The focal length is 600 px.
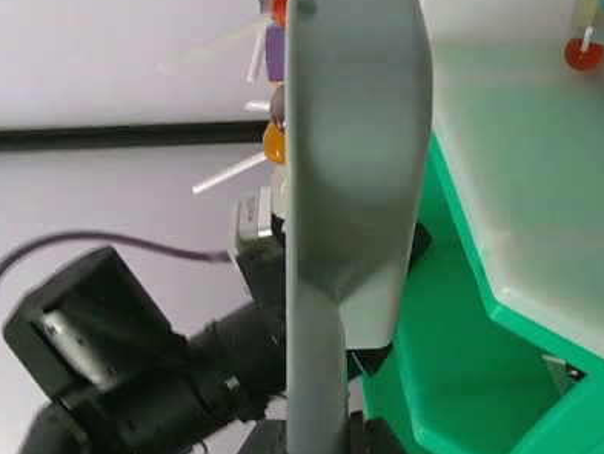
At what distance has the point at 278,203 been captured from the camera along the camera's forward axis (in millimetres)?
384

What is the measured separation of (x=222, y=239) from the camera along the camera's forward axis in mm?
901

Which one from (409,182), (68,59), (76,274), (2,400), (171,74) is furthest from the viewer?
(2,400)

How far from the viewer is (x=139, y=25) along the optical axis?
610 millimetres

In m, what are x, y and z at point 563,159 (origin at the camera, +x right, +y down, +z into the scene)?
(0.094, -0.024, 0.215)

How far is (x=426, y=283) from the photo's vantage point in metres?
0.326

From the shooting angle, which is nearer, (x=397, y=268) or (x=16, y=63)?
(x=397, y=268)

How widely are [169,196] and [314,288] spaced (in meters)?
0.819

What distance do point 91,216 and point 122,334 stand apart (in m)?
0.622

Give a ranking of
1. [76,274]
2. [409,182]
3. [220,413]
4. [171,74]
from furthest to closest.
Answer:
[171,74] → [220,413] → [76,274] → [409,182]

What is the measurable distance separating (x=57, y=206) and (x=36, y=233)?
1.89 inches

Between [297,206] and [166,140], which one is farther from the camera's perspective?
[166,140]

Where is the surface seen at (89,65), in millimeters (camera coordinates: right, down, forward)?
(-242, -185, 689)

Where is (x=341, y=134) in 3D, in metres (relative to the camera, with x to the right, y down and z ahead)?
(0.006, -0.015, 0.097)

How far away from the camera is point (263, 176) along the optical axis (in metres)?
0.927

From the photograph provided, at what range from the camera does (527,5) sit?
0.819ft

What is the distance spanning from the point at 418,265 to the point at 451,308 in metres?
0.032

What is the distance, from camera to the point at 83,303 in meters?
0.298

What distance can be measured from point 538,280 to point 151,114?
75.9 cm

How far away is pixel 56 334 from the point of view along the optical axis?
0.301 metres

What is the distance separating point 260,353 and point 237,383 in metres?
0.022

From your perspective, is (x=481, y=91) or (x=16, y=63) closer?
(x=481, y=91)

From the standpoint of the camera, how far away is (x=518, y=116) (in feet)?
0.756
